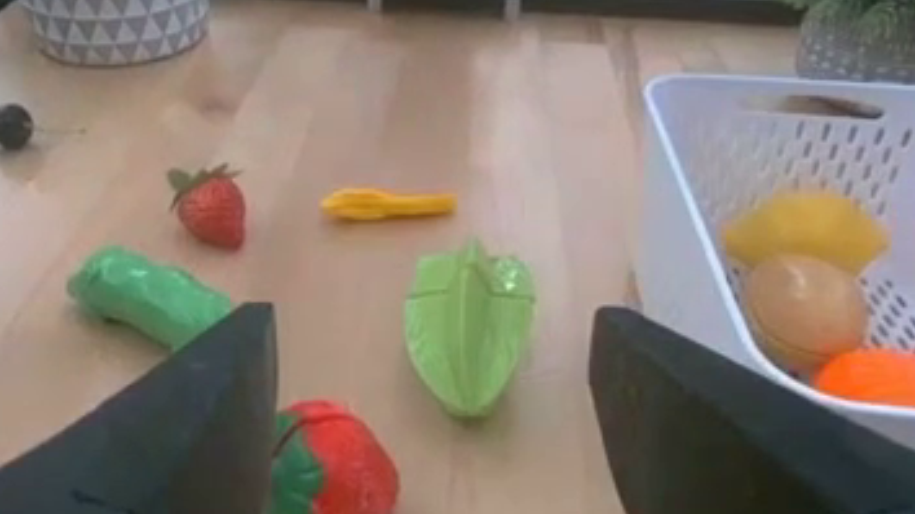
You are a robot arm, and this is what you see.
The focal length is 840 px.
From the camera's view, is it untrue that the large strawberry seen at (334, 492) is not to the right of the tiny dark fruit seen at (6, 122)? yes
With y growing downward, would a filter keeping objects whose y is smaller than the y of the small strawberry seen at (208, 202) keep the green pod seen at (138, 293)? no
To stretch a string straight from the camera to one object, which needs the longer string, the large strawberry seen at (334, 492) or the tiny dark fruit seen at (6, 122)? the tiny dark fruit
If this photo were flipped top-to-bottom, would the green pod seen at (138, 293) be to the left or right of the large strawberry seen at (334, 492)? left
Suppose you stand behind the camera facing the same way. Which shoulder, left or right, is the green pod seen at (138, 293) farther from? right
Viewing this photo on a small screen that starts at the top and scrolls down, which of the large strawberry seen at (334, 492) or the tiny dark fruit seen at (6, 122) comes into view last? the large strawberry
